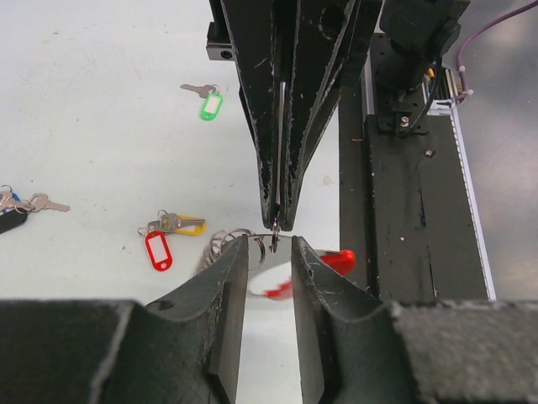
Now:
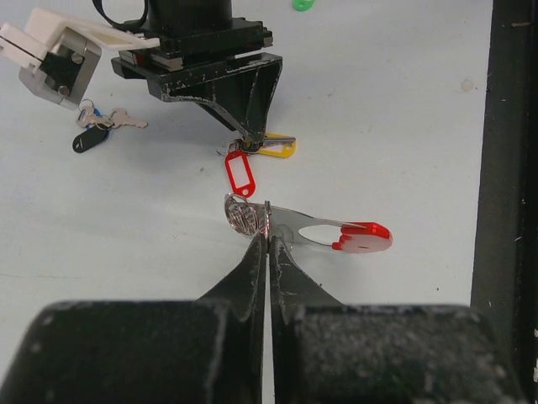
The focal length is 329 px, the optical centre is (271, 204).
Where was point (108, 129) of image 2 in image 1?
[28, 212]
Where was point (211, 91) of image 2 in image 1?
moved
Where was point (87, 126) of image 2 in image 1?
[4, 210]
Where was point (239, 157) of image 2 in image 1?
[158, 236]
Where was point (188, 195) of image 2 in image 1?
[110, 271]
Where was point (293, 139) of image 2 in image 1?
[203, 220]
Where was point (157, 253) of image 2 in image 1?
hidden
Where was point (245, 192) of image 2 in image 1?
[163, 265]
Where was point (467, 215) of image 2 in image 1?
hidden
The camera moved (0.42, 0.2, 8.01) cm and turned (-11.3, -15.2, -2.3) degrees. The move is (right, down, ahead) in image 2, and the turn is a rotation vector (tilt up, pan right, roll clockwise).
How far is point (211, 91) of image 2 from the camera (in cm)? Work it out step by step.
In image 1: it moved, so can't triangulate
Depth by eye ~ 22.9 cm
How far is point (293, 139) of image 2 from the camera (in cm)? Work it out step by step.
In image 1: (203, 220)
Lens distortion: small
With the camera's turn undone = (203, 220) rotated by (11.3, 15.2, 2.3) degrees = (292, 154)
Parallax in y = 154 - 139 = 15 px
Pixels from centre = 154 - 204 = -50 px
Depth = (focal length * move down - pixels from centre * move ahead) / parallax = (329 * 0.2 - (-50) * 8.01) / 15 = (65.8 - (-400.5)) / 15 = 466.3 / 15 = 31.1 cm
